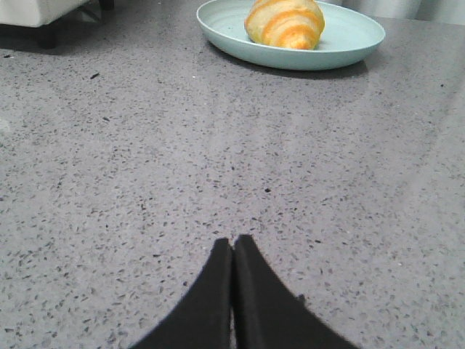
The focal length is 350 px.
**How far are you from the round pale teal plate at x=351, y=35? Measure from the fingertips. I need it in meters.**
0.382

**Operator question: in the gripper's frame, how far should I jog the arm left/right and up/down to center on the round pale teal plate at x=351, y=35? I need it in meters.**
0.141 to the right / 0.067 up

